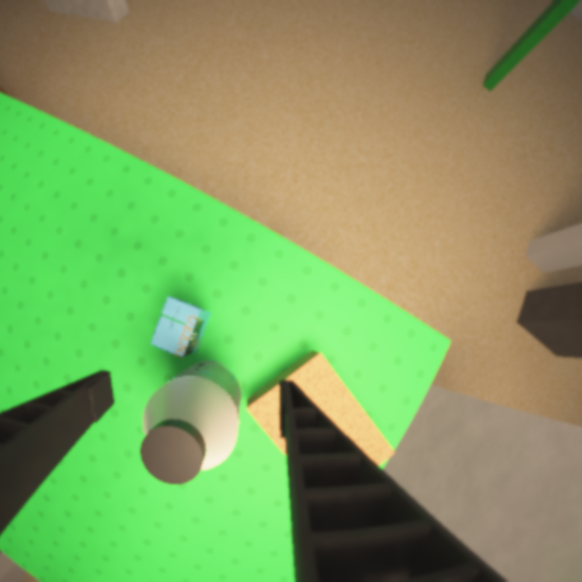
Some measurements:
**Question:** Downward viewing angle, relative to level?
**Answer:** 81 degrees

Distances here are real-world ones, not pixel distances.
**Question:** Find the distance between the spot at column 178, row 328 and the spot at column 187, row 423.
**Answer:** 3.7 inches

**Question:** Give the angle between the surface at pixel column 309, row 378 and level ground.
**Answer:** 0 degrees

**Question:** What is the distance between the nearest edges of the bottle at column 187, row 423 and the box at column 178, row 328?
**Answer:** 0.4 inches

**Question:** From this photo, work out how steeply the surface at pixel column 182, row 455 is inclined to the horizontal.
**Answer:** 0 degrees

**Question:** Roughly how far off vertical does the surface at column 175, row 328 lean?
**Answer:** 90 degrees

